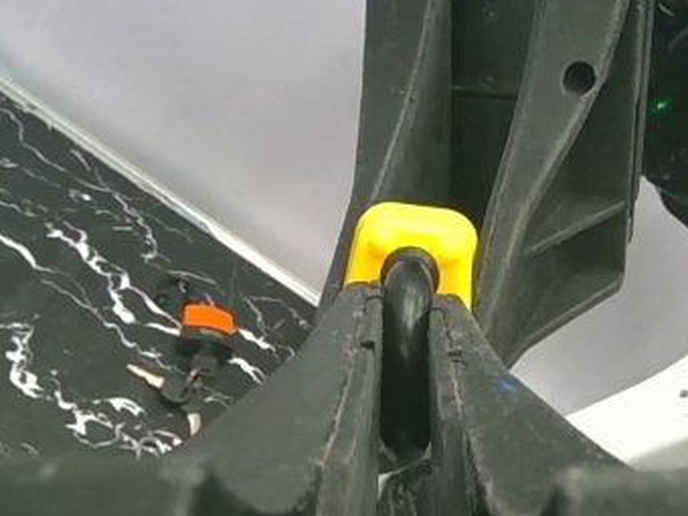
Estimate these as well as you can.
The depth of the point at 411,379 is 13.5 centimetres.
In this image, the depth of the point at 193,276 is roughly 81.7 centimetres.
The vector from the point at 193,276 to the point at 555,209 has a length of 62.7 centimetres.
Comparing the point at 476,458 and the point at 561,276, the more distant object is the point at 561,276.
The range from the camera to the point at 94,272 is 76.4 centimetres.
